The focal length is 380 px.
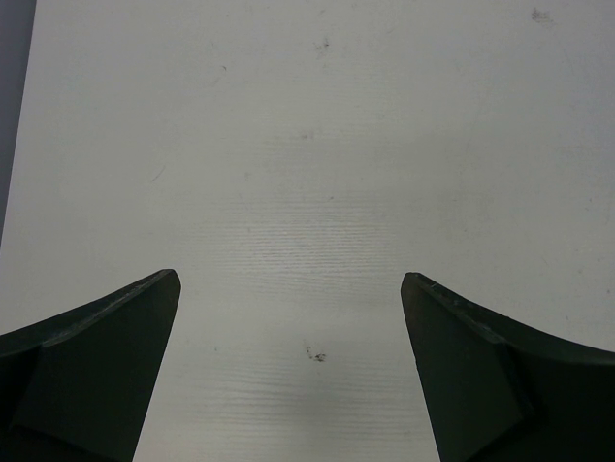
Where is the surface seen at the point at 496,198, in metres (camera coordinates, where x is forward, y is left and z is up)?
(0.309, -0.154, 0.026)

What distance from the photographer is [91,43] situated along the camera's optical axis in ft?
1.182

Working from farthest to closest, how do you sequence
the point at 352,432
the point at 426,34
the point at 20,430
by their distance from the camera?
the point at 426,34, the point at 352,432, the point at 20,430

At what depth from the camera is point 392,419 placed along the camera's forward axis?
0.933 feet

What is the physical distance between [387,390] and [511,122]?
0.795ft

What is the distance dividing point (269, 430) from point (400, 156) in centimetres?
24.4

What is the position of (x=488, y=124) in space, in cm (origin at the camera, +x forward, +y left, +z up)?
(32.0, -15.3, 9.0)

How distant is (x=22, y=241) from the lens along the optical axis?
328 millimetres

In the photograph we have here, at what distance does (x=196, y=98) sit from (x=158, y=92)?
3.7 centimetres

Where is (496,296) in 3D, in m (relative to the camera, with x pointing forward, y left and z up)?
(0.295, -0.148, -0.051)

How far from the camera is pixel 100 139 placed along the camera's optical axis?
0.341 meters

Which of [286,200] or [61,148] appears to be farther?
[61,148]

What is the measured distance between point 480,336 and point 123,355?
93mm

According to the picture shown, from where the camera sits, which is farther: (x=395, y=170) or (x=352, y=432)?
(x=395, y=170)

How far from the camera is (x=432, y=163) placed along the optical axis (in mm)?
317

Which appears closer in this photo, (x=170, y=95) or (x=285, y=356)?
(x=285, y=356)

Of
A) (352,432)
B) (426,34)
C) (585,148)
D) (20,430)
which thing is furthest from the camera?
(426,34)

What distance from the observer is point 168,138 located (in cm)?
33.7

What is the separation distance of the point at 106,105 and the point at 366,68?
24.0cm

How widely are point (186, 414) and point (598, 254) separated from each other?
1.139ft

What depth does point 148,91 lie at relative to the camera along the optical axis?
34.6 centimetres

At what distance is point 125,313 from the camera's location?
4.18 inches

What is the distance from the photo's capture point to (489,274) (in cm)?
29.9
